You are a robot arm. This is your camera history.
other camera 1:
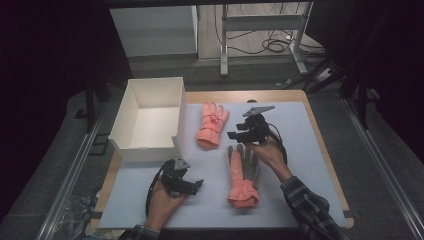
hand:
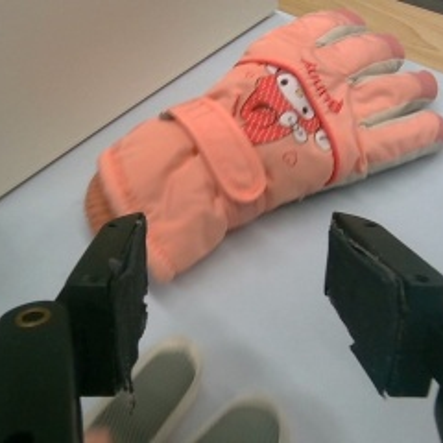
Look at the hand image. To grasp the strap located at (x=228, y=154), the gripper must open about 2.2 centimeters.
